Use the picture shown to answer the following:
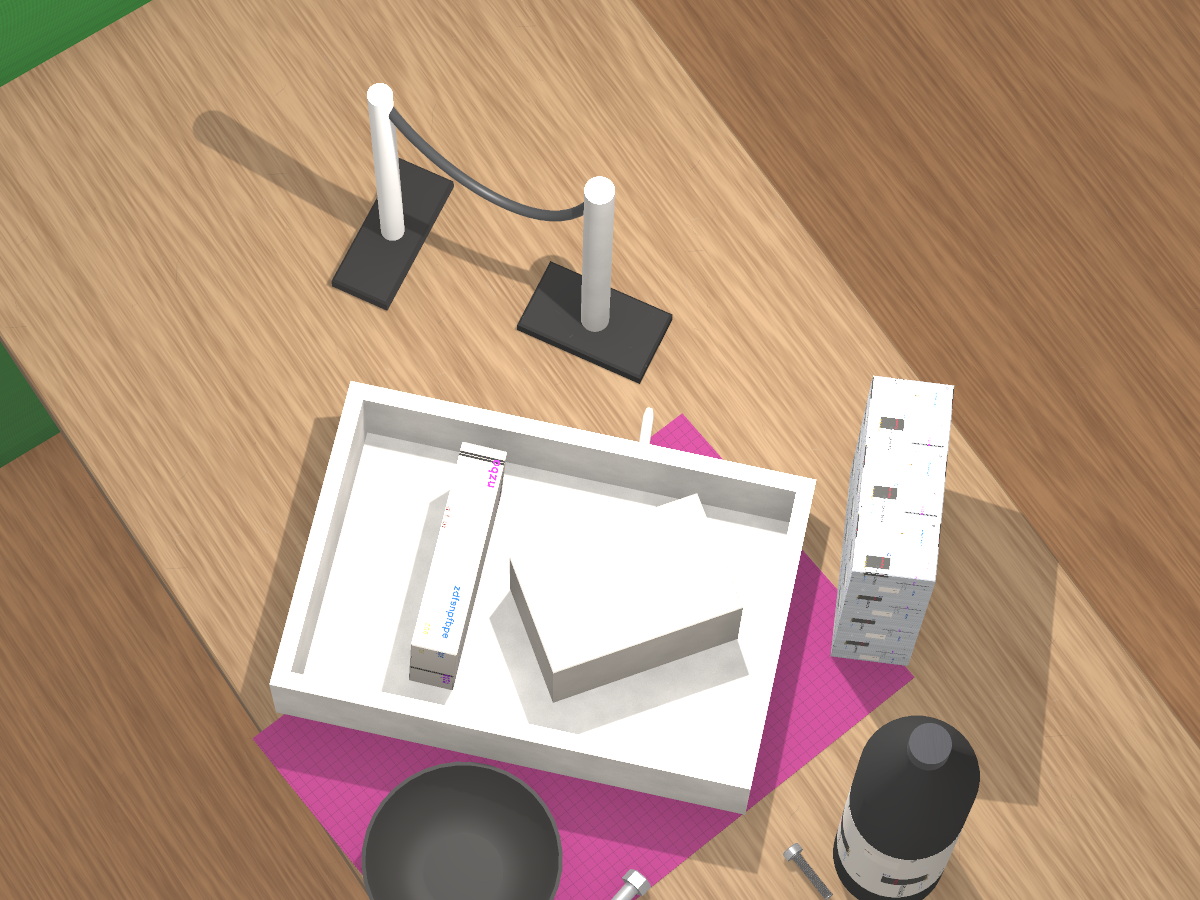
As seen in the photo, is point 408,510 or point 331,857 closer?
point 408,510

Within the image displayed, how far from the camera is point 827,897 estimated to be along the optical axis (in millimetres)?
2691

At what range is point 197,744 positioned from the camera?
3.50 m

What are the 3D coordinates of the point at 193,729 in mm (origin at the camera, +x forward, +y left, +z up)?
(3504, 411, -283)

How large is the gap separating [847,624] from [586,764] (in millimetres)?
230

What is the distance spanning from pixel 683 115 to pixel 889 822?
73.1 cm

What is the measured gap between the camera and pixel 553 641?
2687 mm

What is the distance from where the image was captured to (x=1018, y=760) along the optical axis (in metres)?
2.75

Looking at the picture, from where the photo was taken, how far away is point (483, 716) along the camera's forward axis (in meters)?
2.67

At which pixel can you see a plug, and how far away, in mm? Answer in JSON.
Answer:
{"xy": [646, 426], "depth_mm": 2831}

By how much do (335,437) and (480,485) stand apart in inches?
5.06

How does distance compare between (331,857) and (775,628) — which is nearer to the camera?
(775,628)

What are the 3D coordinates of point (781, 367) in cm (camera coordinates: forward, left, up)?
(286.2, -15.0, 6.8)

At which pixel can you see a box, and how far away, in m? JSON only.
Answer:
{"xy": [892, 520], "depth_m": 2.591}

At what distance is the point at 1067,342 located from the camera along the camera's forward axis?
3.67 m

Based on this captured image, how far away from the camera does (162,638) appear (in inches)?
139.30

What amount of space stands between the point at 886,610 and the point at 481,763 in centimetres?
33.6

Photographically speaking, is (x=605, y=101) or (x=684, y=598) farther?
(x=605, y=101)

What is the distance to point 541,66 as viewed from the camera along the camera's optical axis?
9.707ft
